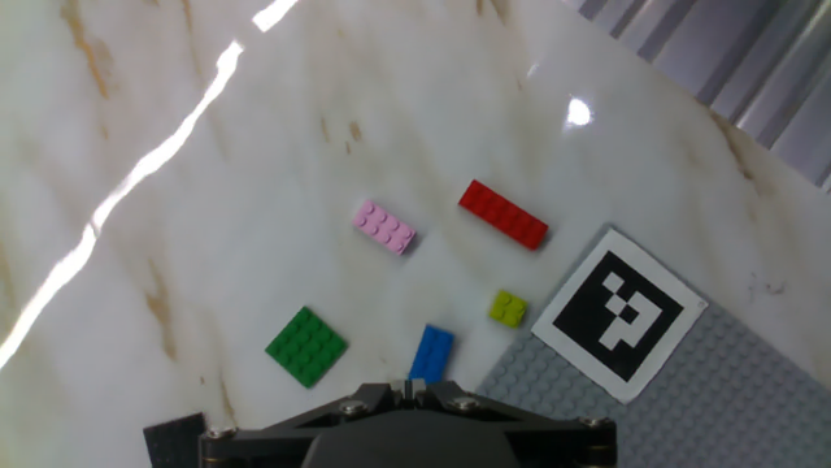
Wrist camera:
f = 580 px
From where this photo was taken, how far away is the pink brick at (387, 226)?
The camera is 314 mm from the pink brick at (387, 226).
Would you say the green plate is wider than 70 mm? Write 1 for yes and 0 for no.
0
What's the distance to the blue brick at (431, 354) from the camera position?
Roughly 313 mm from the viewpoint.
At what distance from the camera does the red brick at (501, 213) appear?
314 mm, roughly.
